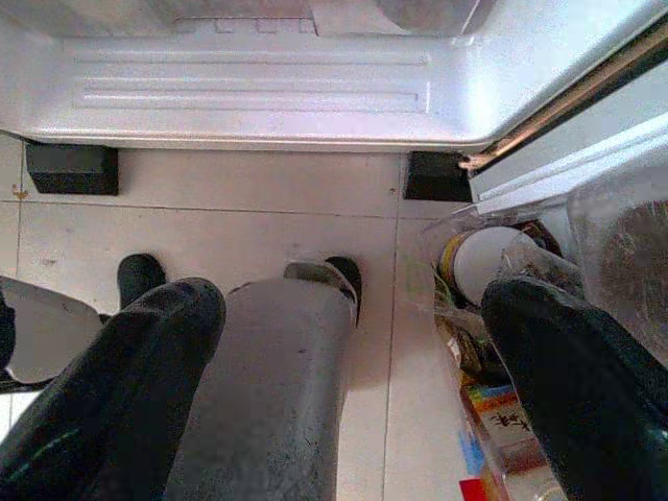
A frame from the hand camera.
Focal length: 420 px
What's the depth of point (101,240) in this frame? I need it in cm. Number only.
64.7

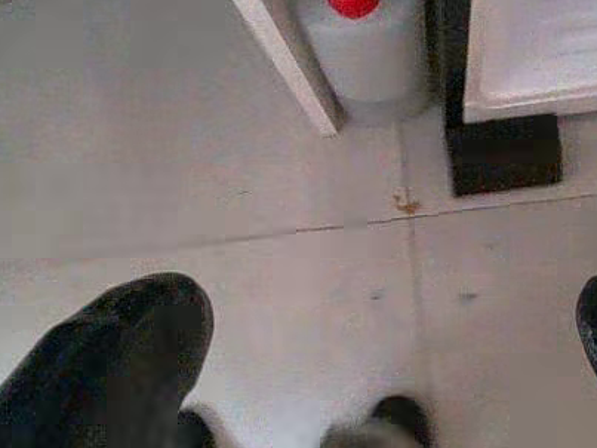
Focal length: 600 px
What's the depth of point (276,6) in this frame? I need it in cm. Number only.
45.5

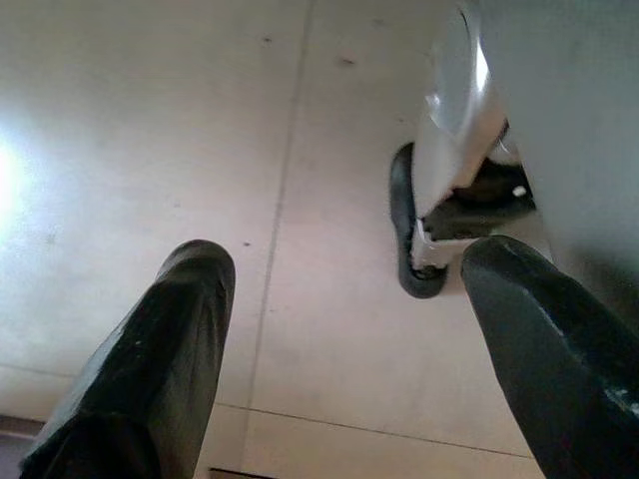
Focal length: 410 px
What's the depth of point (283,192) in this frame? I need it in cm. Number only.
54.0

